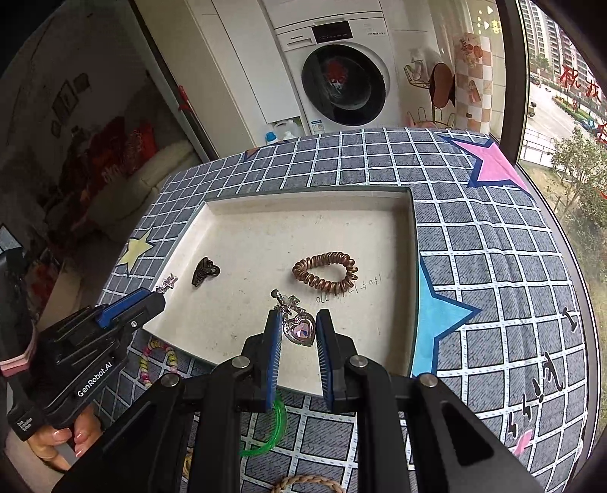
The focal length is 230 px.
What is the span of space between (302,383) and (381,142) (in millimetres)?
380

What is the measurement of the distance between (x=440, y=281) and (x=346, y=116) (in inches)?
48.67

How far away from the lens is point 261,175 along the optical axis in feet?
1.279

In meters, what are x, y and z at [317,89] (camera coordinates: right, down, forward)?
(0.113, -0.943, 1.045)

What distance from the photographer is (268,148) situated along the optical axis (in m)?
0.445

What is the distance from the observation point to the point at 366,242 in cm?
23.5

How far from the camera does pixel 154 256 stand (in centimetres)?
35.2

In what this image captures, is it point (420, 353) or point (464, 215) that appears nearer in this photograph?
point (420, 353)

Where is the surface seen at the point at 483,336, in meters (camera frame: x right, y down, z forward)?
(0.158, 0.066, 0.144)

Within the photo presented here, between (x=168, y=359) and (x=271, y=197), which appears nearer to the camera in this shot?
(x=168, y=359)

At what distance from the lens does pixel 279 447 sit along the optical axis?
0.472 ft

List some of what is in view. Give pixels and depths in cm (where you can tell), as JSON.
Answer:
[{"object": "heart pendant", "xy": [301, 328], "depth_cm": 12.4}, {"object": "coil tie", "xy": [325, 271]}, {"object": "green bangle", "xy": [270, 432]}]

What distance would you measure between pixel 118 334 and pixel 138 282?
0.252 m

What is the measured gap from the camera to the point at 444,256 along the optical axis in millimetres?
200

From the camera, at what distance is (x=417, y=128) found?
350mm

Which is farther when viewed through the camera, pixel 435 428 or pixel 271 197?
pixel 271 197

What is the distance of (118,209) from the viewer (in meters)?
1.095

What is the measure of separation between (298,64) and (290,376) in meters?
1.411
